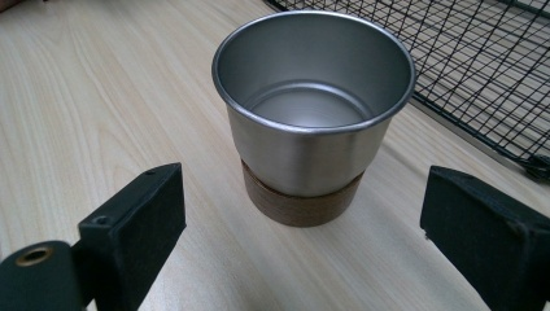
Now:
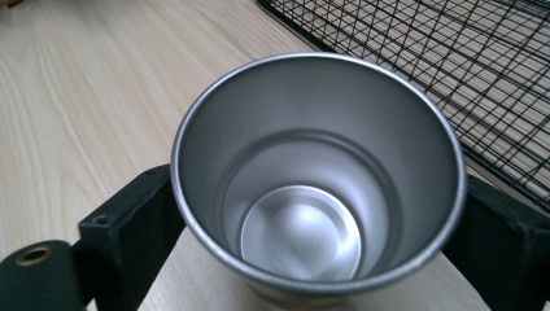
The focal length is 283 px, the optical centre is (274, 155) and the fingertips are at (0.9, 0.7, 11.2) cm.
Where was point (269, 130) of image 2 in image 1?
[277, 78]
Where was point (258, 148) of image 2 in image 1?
[269, 94]
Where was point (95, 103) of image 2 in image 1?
[124, 76]
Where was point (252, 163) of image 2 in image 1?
[263, 104]
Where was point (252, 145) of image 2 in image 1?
[263, 90]
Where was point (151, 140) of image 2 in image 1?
[173, 104]
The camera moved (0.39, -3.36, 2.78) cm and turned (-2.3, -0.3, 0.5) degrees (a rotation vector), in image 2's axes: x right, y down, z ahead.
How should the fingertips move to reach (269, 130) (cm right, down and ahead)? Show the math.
In image 1: (277, 78)
Lens distortion: small
With the camera's turn undone = (277, 78) rotated by (2.3, 0.3, -0.5) degrees = (278, 66)
Disparity in y = 66 - 130 = -64 px
Pixels from centre = 66 - 155 = -89 px
Depth = (focal length * move down - pixels from centre * move ahead) / disparity = (283 * (-3.36) - (-89) * 2.78) / (-64) = (-950.88 - (-247.42)) / (-64) = -703.46 / (-64) = 11.0 cm
Right of the camera = (x - centre x) * depth / focal length = (269 - 274) * 11.0 / 283 = -0.2 cm
Down from the camera = (y - centre y) * depth / focal length = (130 - 155) * 11.0 / 283 = -1.0 cm
Offset = (right, down, depth) - fingertips = (-0.2, -1.0, 11.0) - (0.9, 0.7, 11.2) = (-1.1, -1.7, -0.2) cm
Would the fingertips close on that exact spot? maybe
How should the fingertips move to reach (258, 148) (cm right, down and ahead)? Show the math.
In image 1: (269, 94)
Lens distortion: small
With the camera's turn undone = (269, 94) rotated by (2.3, 0.3, -0.5) degrees = (270, 82)
Disparity in y = 82 - 148 = -66 px
Pixels from centre = 82 - 155 = -73 px
Depth = (focal length * move down - pixels from centre * move ahead) / disparity = (283 * (-3.36) - (-73) * 2.78) / (-66) = (-950.88 - (-202.94)) / (-66) = -747.94 / (-66) = 11.3 cm
Right of the camera = (x - centre x) * depth / focal length = (258 - 274) * 11.3 / 283 = -0.6 cm
Down from the camera = (y - centre y) * depth / focal length = (148 - 155) * 11.3 / 283 = -0.3 cm
Offset = (right, down, depth) - fingertips = (-0.6, -0.3, 11.3) - (0.9, 0.7, 11.2) = (-1.5, -1.0, 0.1) cm
Would the fingertips close on that exact spot? yes
